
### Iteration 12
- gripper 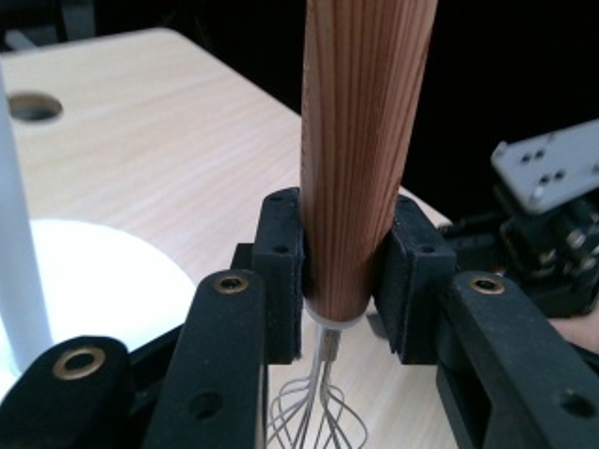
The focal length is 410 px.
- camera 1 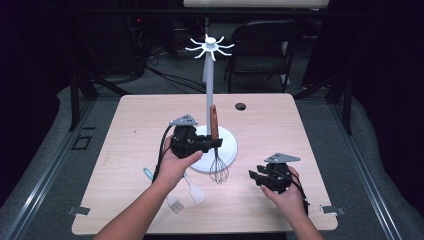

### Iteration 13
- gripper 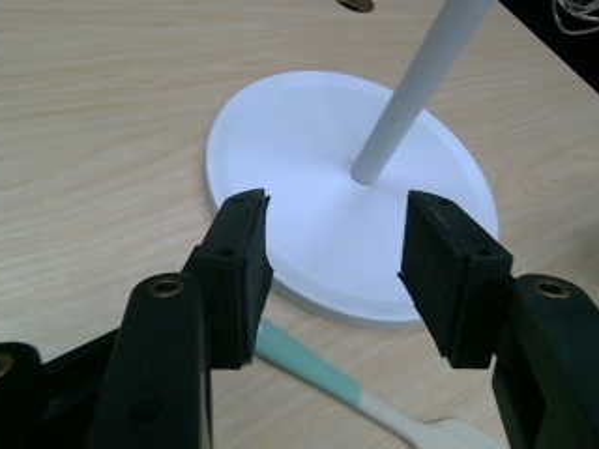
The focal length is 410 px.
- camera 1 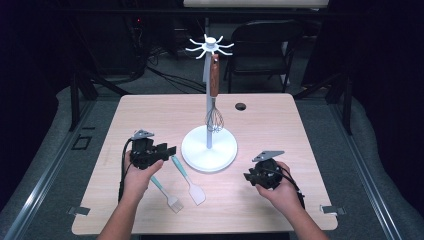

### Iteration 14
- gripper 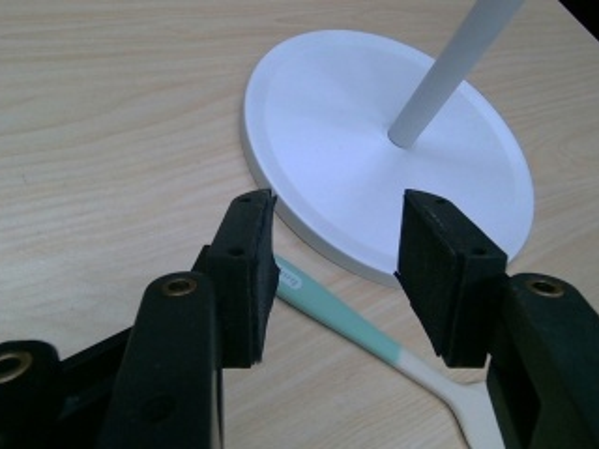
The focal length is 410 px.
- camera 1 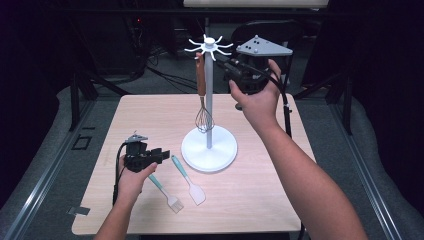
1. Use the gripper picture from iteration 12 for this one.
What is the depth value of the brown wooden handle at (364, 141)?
Roughly 8 cm
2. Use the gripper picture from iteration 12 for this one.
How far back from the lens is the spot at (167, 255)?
Roughly 33 cm
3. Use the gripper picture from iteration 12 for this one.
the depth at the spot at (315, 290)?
Roughly 10 cm
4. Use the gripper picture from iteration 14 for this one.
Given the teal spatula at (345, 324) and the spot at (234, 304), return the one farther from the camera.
The teal spatula at (345, 324)
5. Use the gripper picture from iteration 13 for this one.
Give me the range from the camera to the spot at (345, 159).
Roughly 28 cm
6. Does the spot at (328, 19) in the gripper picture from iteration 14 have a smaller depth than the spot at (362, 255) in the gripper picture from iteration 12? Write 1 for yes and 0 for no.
0
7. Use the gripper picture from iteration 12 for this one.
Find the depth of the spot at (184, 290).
Roughly 30 cm
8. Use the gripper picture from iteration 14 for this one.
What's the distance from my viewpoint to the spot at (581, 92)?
Roughly 40 cm
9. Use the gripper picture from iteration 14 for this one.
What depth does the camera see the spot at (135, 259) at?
Roughly 19 cm
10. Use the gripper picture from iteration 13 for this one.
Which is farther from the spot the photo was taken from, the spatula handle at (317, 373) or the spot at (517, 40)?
The spot at (517, 40)
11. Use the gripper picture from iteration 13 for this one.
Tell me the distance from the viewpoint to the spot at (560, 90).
Roughly 45 cm
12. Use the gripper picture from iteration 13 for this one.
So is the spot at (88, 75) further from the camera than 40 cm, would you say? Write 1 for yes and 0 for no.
0
